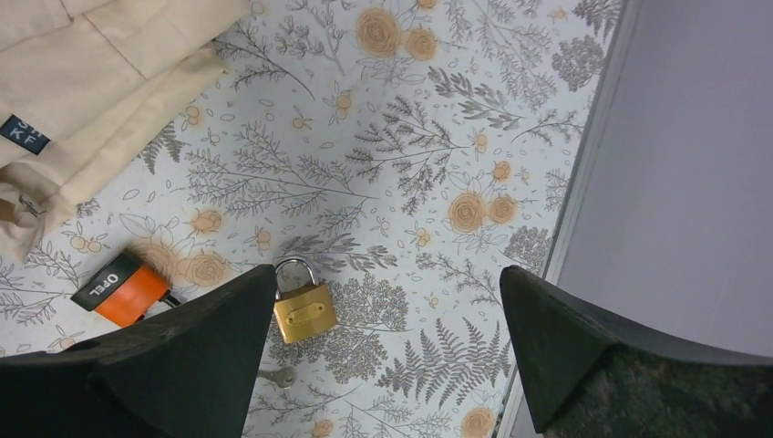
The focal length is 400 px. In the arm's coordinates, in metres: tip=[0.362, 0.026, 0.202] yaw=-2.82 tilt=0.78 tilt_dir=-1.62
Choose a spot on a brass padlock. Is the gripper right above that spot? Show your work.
Brass padlock: at (304, 312)
Spot straight below the gripper: (312, 210)
Error right in the image ≈ -0.012 m
Error up in the image ≈ -0.084 m
Image right, in the arm's axes = (cos(yaw), sin(yaw)) = (cos(-2.82), sin(-2.82)) = (-0.949, -0.316)
Image up, in the arm's axes = (-sin(yaw), cos(yaw)) = (0.316, -0.949)
Move = error right × image right + error up × image up = -0.012 × (-0.949, -0.316) + (-0.084) × (0.316, -0.949) = (-0.015, 0.084) m
Target = tip + move = (0.362, 0.026) + (-0.015, 0.084) = (0.347, 0.110) m
Length of the move = √((-0.015)² + 0.084²) = 0.085 m
Lined up (within 0.02 m)? 0.085 ≥ 0.02, so no
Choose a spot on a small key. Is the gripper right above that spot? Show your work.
Small key: at (283, 378)
Spot straight below the gripper: (312, 210)
Error right in the image ≈ -0.032 m
Error up in the image ≈ -0.150 m
Image right, in the arm's axes = (cos(yaw), sin(yaw)) = (cos(-2.82), sin(-2.82)) = (-0.949, -0.316)
Image up, in the arm's axes = (-sin(yaw), cos(yaw)) = (0.316, -0.949)
Move = error right × image right + error up × image up = -0.032 × (-0.949, -0.316) + (-0.150) × (0.316, -0.949) = (-0.017, 0.152) m
Target = tip + move = (0.362, 0.026) + (-0.017, 0.152) = (0.345, 0.178) m
Length of the move = √((-0.017)² + 0.152²) = 0.153 m
Lined up (within 0.02 m)? 0.153 ≥ 0.02, so no
